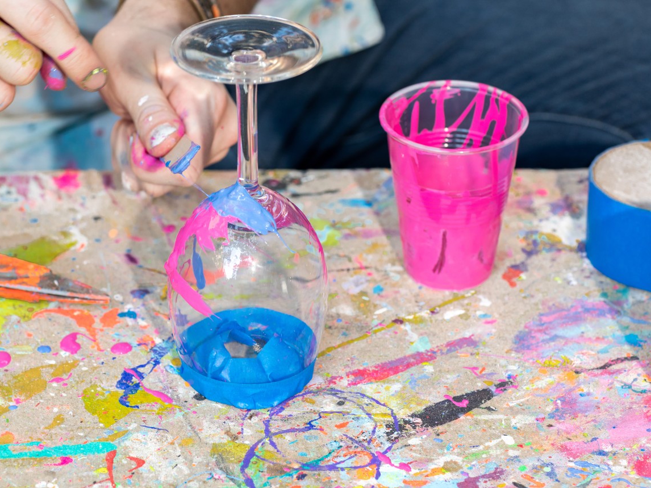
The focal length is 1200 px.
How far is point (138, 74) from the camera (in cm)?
60.1
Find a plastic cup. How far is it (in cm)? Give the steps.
Pixel: (452, 175)
Opposite edges: (447, 288), (455, 82)
Span in pixels = sqrt((455 - 447)^2 + (288 - 82)^2) = 206 px
Actual span ≈ 9.8 cm
Distance = focal length * actual span / span in pixels = 1200 * 9.8 / 206 = 57.1 cm
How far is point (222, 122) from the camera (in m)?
0.618
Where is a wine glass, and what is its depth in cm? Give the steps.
Pixel: (247, 237)
Opposite edges: (247, 18), (247, 408)
Span in pixels = 408 - 18 = 390 px
Actual span ≈ 16.8 cm
Distance = focal length * actual span / span in pixels = 1200 * 16.8 / 390 = 51.7 cm
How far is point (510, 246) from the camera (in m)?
0.610
